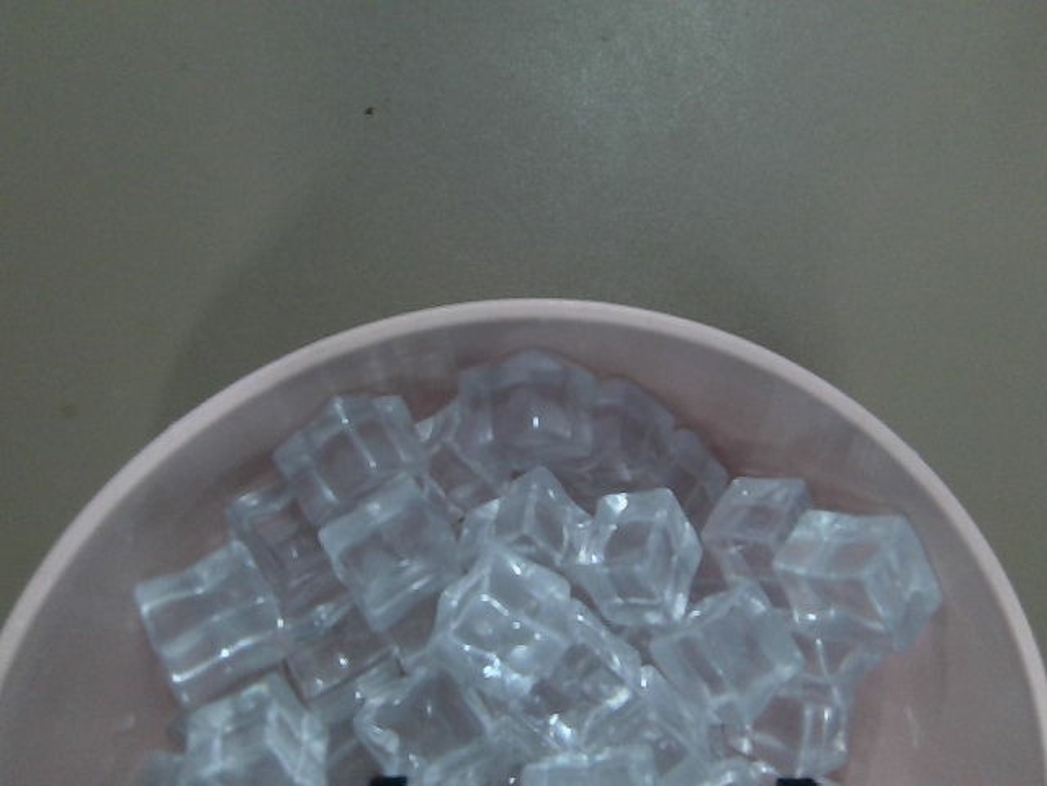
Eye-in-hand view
Input: How far should the jaws open to grab the ice cube at x=390, y=549 (mm)? Roughly is fine.
Output: About 26 mm.
Input: What's the camera's distance to the ice cube at x=390, y=549 (mm)? Roughly is fine.
Output: About 168 mm.
